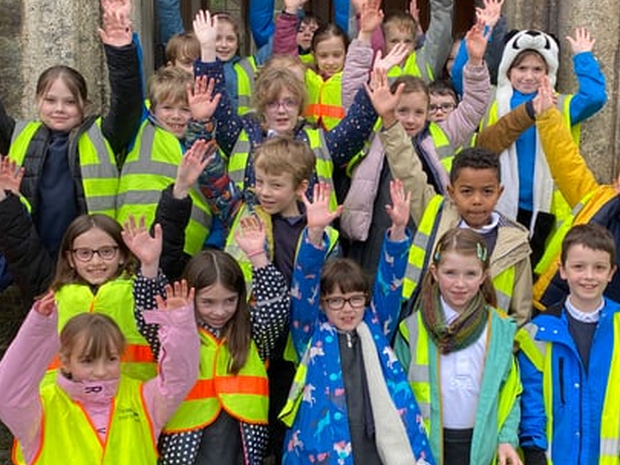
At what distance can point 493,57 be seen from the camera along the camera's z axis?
14.5ft

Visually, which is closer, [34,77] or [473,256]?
[473,256]

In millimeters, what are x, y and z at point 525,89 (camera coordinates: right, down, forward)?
(917, -608, 3901)

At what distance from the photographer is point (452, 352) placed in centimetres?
305

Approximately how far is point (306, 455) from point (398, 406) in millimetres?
336

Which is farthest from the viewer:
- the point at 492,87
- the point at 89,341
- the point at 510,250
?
the point at 492,87

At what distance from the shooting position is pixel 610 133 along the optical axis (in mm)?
4252

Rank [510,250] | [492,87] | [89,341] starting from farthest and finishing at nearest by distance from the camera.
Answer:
[492,87]
[510,250]
[89,341]

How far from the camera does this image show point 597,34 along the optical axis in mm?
4219

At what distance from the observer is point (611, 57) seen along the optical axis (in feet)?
13.9

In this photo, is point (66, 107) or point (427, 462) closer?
point (427, 462)

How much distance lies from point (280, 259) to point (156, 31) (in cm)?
216

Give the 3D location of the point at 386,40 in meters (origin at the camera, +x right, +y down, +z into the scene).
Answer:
(0.38, -0.96, 4.64)

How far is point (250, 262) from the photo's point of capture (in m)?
3.09

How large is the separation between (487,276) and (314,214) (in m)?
0.65

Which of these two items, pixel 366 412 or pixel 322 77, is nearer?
pixel 366 412

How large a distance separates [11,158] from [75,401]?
3.64 feet

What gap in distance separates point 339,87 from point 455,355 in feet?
5.58

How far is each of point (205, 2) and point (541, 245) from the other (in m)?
5.47

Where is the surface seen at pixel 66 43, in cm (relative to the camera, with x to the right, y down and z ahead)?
(-104, -81, 410)

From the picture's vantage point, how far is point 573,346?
9.81ft

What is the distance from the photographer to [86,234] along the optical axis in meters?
3.04

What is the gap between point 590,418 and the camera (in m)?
2.99
